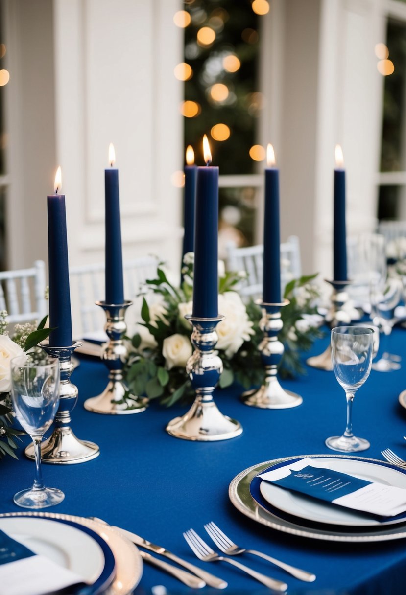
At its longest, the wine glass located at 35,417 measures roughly 17 cm.
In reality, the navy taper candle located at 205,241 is 3 cm wide.
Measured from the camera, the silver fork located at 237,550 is 116 cm away.
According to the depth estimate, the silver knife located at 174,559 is 114 cm from the camera.
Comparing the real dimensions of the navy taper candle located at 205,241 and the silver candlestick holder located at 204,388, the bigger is the navy taper candle.
